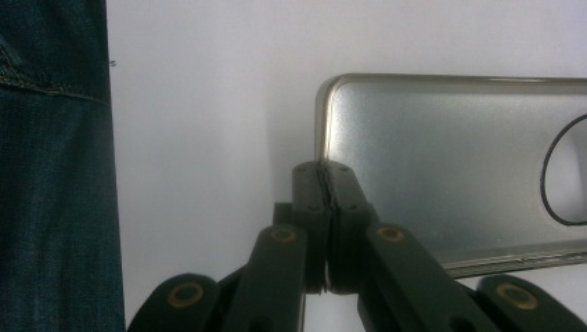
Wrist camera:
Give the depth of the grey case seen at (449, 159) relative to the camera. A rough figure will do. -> I'd say 15 cm.
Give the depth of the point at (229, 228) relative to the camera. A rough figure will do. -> I'd say 15 cm.
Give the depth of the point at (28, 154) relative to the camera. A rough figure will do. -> I'd say 18 cm.
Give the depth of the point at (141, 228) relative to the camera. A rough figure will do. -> I'd say 14 cm.
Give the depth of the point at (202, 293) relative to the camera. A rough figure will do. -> I'd say 5 cm.
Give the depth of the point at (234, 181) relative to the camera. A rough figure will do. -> I'd say 15 cm.
